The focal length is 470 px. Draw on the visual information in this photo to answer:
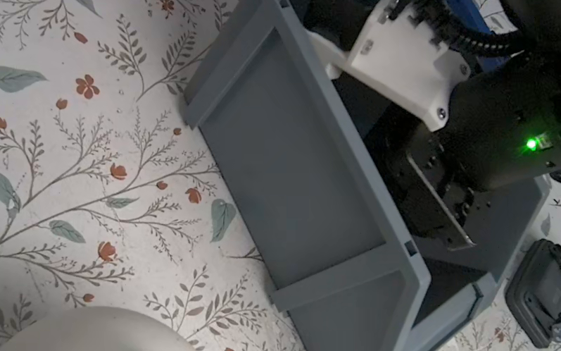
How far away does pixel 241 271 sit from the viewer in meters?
0.33

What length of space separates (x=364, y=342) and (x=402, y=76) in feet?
0.47

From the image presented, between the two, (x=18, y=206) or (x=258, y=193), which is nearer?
(x=18, y=206)

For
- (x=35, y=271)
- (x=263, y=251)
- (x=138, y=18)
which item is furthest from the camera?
(x=138, y=18)

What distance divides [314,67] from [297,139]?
4.1cm

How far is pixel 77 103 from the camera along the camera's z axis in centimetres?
30.7

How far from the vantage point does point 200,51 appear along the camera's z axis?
39.1cm

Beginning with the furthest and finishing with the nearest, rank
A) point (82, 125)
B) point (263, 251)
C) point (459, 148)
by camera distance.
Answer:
point (263, 251)
point (82, 125)
point (459, 148)

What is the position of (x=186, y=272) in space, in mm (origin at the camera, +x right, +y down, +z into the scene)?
(-62, 60, 304)

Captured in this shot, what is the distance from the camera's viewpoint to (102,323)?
16.5cm

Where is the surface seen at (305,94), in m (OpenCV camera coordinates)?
(0.010, -0.038, 0.271)

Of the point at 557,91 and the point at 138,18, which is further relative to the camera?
the point at 138,18

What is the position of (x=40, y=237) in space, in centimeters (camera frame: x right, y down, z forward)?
(-14.1, 3.3, 25.5)

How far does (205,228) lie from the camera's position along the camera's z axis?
327 millimetres

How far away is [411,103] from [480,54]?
3.6cm

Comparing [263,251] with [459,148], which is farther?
[263,251]

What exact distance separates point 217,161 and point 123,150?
68 mm

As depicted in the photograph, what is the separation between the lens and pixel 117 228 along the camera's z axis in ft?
0.94

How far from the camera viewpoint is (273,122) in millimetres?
294

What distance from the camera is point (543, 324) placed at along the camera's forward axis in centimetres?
48.2

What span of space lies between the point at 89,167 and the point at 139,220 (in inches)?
1.78

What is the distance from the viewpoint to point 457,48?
285 mm

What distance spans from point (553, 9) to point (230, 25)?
0.15 meters
